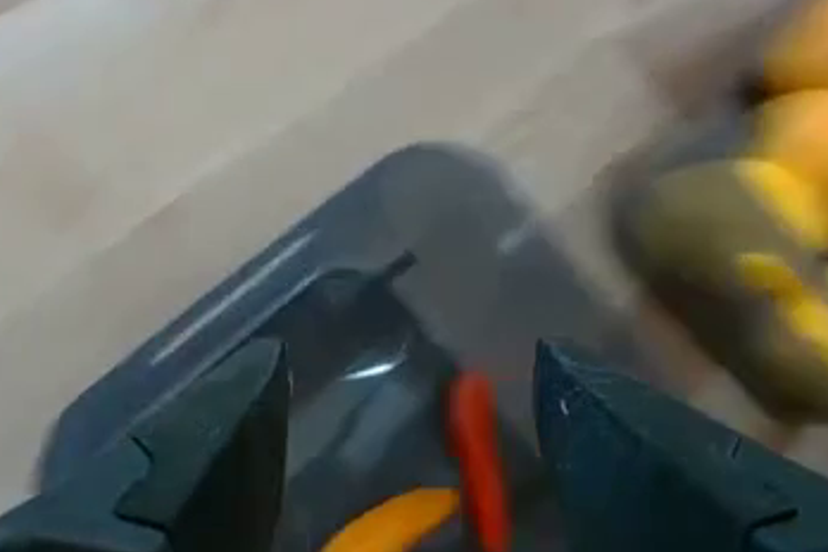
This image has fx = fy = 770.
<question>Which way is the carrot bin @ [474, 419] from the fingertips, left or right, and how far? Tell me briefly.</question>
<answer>Looks like 3.2 cm to the right.</answer>
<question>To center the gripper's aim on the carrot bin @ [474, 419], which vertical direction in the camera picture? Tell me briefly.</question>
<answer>Down, in its own frame.</answer>
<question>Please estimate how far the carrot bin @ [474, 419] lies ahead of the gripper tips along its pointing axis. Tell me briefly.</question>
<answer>12.9 cm forward.</answer>
